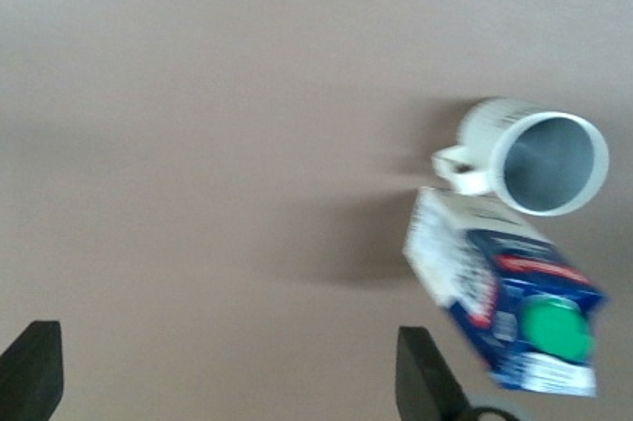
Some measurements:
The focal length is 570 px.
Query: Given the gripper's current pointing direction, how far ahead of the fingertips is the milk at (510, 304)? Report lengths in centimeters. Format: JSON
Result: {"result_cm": 19.3}
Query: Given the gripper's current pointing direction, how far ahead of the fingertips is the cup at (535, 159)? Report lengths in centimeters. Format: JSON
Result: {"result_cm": 35.8}
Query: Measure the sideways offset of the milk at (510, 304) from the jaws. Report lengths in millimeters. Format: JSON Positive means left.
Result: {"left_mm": -166}
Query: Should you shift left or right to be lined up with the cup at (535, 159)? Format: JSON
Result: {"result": "right"}
